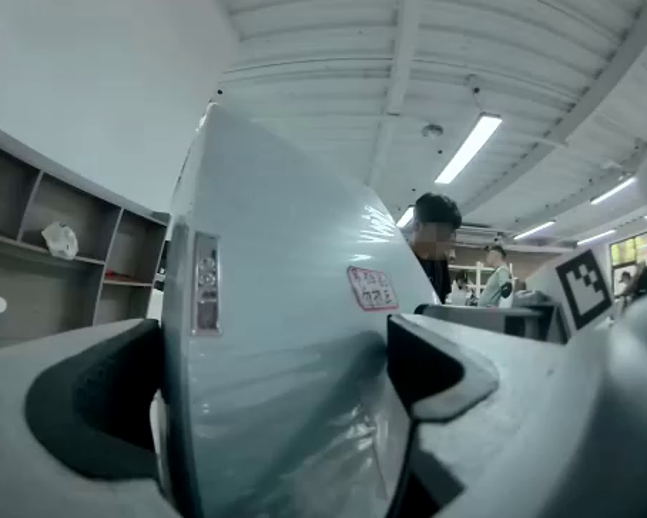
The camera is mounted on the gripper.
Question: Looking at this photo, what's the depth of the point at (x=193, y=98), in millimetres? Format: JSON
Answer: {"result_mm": 856}

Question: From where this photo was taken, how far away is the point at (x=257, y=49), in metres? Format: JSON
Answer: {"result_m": 1.189}

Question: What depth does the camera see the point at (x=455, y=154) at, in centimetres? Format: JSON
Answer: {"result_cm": 189.3}

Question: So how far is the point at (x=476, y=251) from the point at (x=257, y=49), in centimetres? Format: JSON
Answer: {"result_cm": 619.6}

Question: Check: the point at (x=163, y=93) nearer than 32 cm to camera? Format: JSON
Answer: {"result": false}

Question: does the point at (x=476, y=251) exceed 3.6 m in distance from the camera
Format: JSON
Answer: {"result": true}

